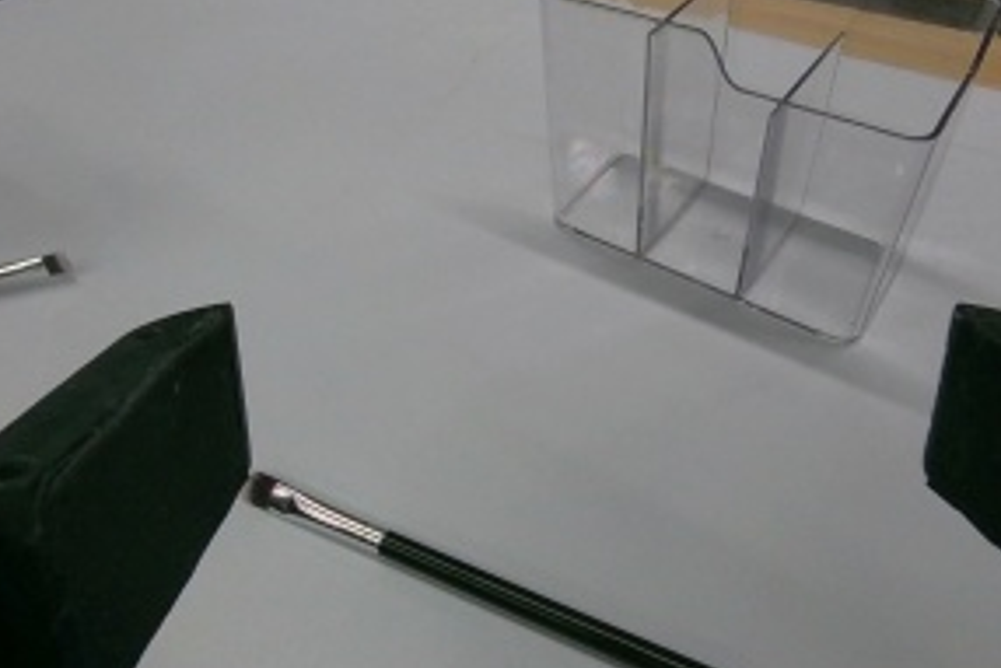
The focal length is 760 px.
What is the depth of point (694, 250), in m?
0.276
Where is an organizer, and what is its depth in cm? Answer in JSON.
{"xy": [789, 180], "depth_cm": 23.1}
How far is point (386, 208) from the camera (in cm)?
33.2
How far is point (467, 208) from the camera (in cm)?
32.8
